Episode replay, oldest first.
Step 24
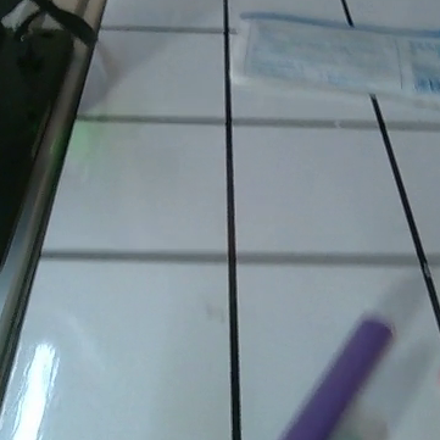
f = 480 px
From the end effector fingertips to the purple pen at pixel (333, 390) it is 13 centimeters.
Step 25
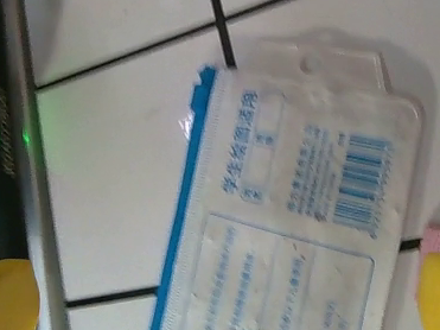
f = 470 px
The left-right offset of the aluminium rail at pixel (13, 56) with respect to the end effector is 10 centimeters to the left.
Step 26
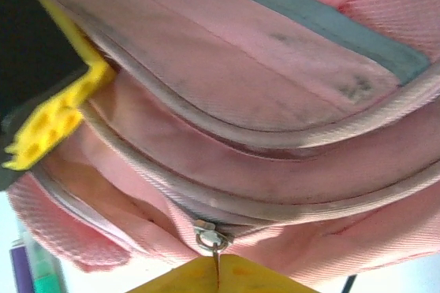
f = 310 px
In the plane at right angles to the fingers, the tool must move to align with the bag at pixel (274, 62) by 2 centimeters to the right and 5 centimeters up.
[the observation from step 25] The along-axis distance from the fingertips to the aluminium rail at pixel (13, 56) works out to 15 centimeters.
